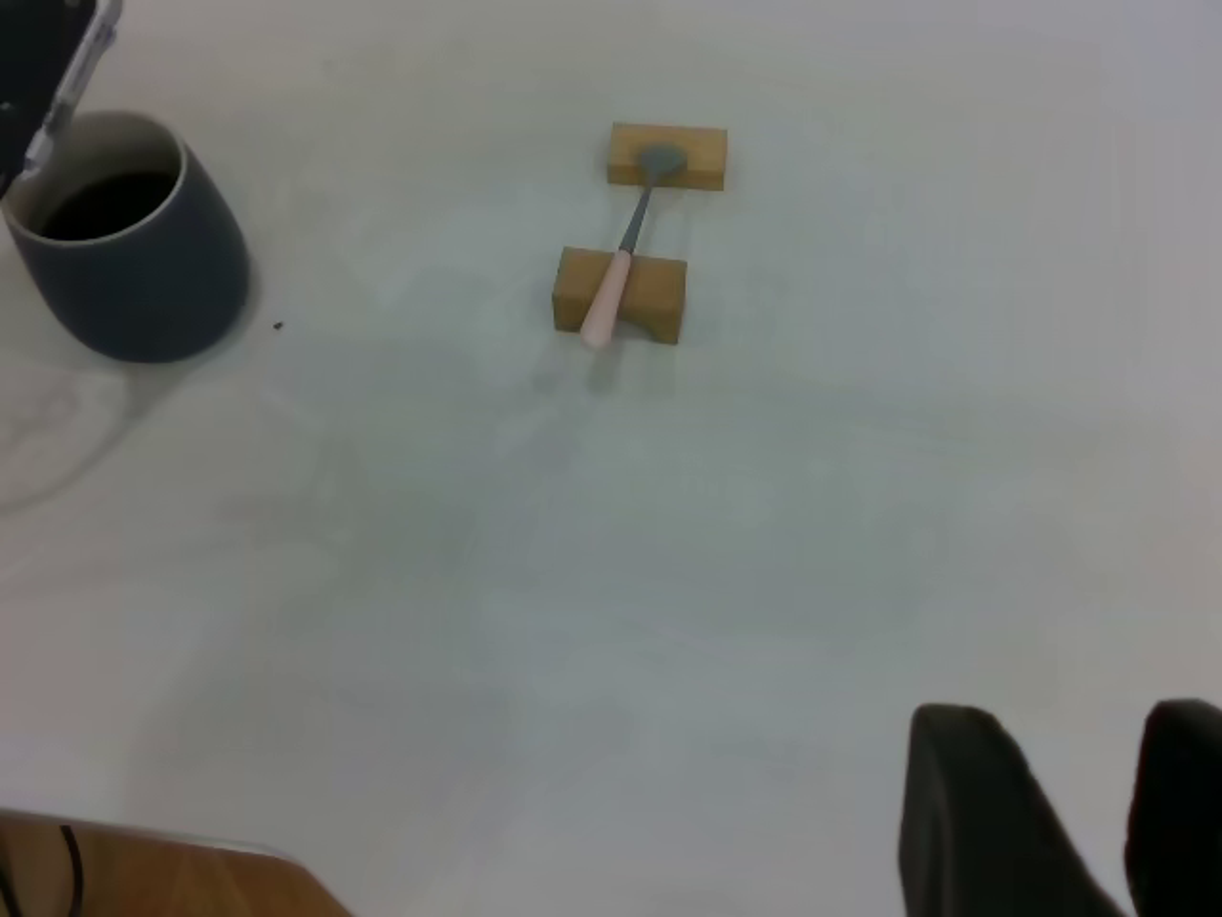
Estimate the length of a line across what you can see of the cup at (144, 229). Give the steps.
True size ≈ 8.9 cm
Edge pixels: (42, 295), (214, 185)
Size in the image = √((214 - 42)² + (295 - 185)²) = 204 px
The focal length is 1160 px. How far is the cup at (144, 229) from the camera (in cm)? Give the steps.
Distance = focal length × true size / size in the image = 1160 × 8.9 / 204 = 50.6 cm
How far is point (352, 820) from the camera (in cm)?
45.1
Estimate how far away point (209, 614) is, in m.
0.493
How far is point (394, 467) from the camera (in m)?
0.526
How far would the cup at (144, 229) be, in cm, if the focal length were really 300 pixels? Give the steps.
Distance = focal length × true size / size in the image = 300 × 8.9 / 204 = 13.1 cm
